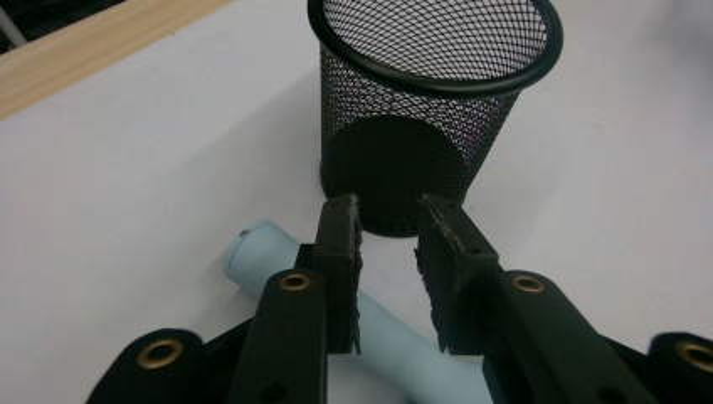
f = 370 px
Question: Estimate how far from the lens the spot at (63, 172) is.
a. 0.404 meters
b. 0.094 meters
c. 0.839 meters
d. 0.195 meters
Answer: d.

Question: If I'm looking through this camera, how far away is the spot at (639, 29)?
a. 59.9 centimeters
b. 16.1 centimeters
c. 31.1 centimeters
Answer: c.

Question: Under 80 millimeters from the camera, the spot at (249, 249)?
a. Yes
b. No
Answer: b.

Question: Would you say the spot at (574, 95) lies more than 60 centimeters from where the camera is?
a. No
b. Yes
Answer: a.

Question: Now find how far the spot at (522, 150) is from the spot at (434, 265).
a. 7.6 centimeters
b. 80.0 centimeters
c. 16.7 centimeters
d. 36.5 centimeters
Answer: c.

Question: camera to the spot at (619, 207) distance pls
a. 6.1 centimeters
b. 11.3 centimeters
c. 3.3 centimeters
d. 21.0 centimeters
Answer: d.

